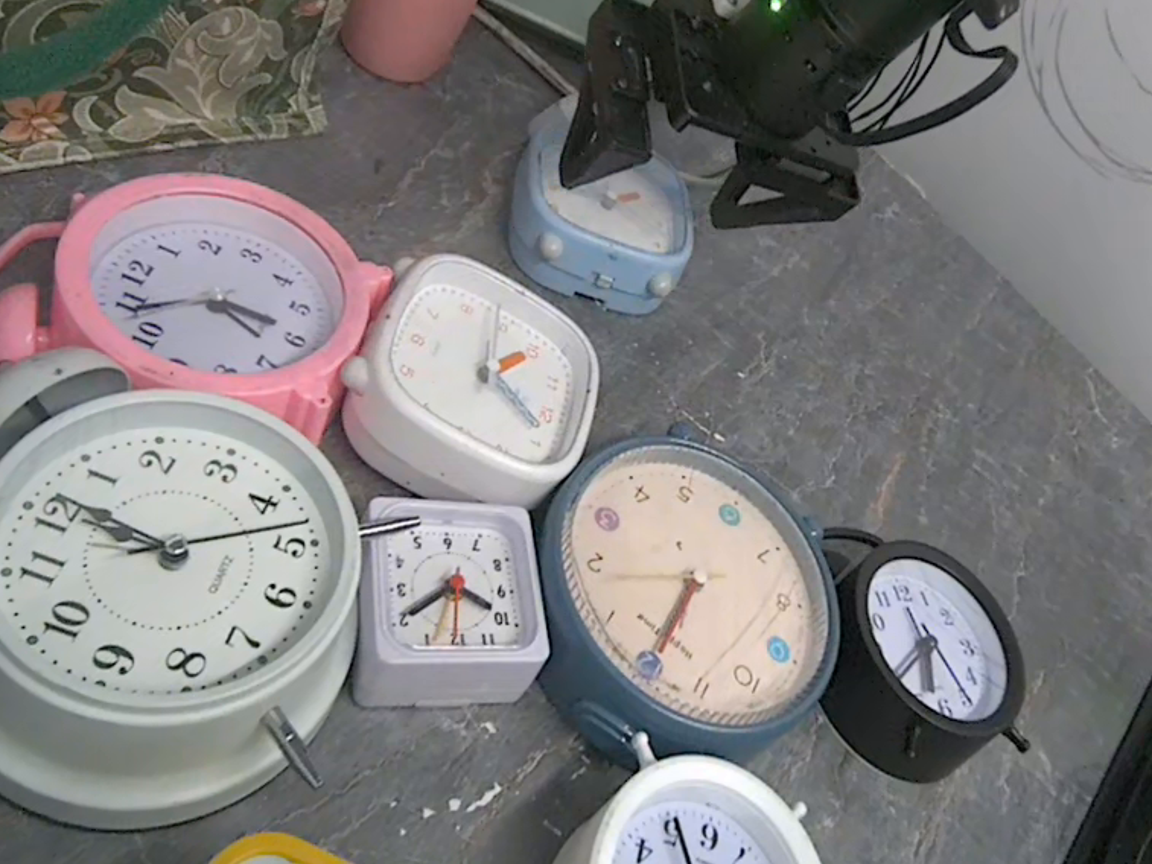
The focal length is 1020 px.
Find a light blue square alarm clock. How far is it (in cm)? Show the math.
Position in the image: (601, 239)
Edges: (518, 169), (682, 274)
Apparent size = √((682 − 518)² + (274 − 169)²) = 195 px
True size ≈ 9.4 cm
Depth = focal length × true size / apparent size = 1020 × 9.4 / 195 = 49.2 cm
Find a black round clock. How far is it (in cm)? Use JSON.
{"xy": [926, 682], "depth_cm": 41.5}
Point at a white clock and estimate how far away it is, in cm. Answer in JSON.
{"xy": [469, 385], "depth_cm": 40.5}
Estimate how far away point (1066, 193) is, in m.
0.76
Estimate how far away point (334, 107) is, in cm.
52.1
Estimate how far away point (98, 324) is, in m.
0.34
